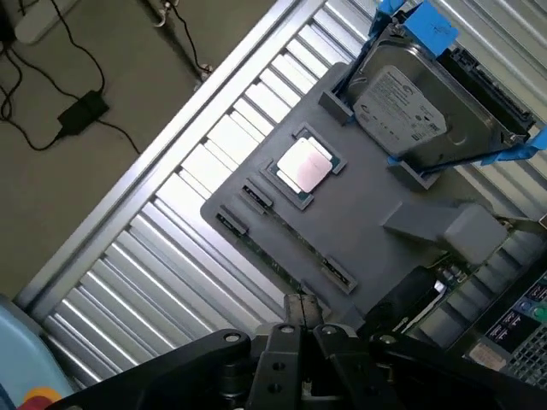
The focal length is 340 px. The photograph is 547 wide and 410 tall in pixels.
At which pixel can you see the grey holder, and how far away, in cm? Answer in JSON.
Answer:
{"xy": [368, 213], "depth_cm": 33.5}

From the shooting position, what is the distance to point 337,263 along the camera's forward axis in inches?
12.51

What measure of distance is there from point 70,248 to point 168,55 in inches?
39.44

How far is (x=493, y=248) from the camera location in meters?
0.197

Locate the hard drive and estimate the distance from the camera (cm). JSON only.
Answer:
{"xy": [409, 106], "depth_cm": 23.2}

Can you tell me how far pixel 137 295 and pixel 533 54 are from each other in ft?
1.535

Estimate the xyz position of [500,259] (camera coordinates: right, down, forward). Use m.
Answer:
(0.231, 0.051, 0.338)

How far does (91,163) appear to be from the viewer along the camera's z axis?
1173 mm

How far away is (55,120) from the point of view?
45.83 inches

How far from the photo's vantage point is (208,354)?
9.4cm

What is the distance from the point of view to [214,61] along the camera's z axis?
1.148 meters

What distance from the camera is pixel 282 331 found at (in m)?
0.110

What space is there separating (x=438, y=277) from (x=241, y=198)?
0.191 m

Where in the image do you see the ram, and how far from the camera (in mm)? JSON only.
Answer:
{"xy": [275, 263], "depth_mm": 337}

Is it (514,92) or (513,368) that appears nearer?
(513,368)

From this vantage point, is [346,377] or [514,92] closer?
[346,377]

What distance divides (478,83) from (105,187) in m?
1.217

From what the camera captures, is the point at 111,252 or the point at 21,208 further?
the point at 21,208

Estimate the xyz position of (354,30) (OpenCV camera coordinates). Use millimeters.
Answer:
(82, -180, 337)

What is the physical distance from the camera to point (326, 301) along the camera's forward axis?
33.8 cm
